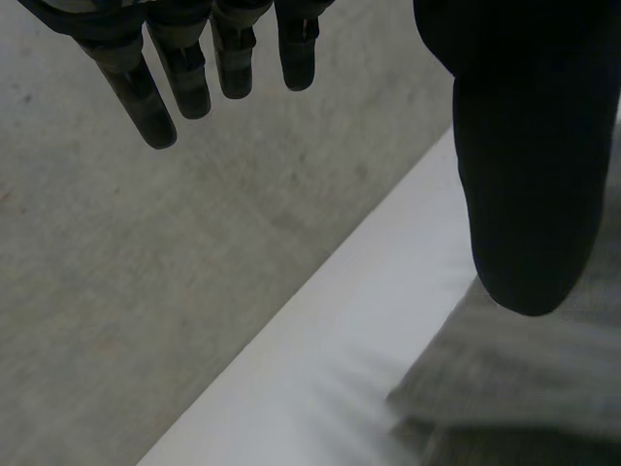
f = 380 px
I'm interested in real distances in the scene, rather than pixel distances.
[request] What's the straight distance from pixel (124, 299) over to pixel (109, 288)?
[reply] Approx. 27 mm
[request] What's the straight distance from pixel (390, 41) over to pixel (179, 289)?
[reply] Approx. 636 mm
[request] What's the straight distance from pixel (69, 168) over to pixel (80, 376)?
[reply] Approx. 303 mm
[request] Next: pixel (390, 41) or pixel (80, 376), which is closer to the camera?
[reply] Pixel (80, 376)
[request] What is the depth value of pixel (124, 299)?
[reply] Approx. 574 mm
[request] Tell me: pixel (69, 168) or pixel (384, 26), which is nearer the camera?
[reply] Pixel (69, 168)
[request] Determine whether pixel (109, 288) is located at a distance greater than 1000 mm from the camera. Write 1 for yes and 0 for no.
[reply] 0
[request] How far away from the viewer does pixel (179, 289) sit?
[reply] Approx. 604 mm
